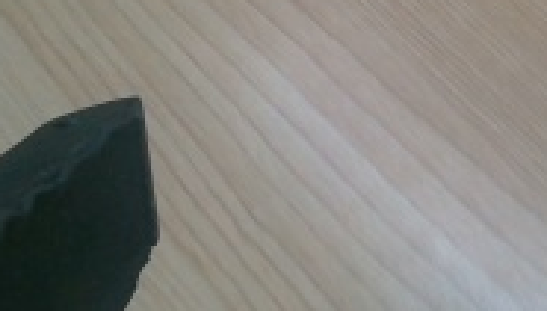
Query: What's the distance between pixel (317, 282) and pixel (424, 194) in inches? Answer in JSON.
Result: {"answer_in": 1.5}
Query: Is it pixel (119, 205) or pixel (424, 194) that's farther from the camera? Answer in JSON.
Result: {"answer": "pixel (424, 194)"}
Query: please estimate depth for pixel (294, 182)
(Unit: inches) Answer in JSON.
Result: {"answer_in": 7.5}
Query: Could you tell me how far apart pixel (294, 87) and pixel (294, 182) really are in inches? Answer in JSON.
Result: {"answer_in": 1.3}
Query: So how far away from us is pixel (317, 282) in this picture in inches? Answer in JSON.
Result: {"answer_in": 6.9}
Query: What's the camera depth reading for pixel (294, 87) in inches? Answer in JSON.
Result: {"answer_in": 8.1}
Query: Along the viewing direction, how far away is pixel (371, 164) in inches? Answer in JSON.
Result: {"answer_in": 7.4}
